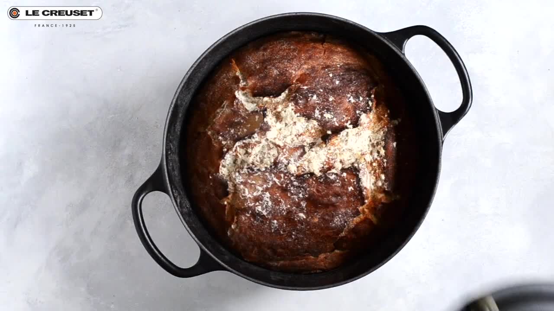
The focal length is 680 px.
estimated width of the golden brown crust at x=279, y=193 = 21.3 cm.
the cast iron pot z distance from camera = 64.0 cm.
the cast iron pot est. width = 34.0 cm.
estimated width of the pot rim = 25.0 cm.
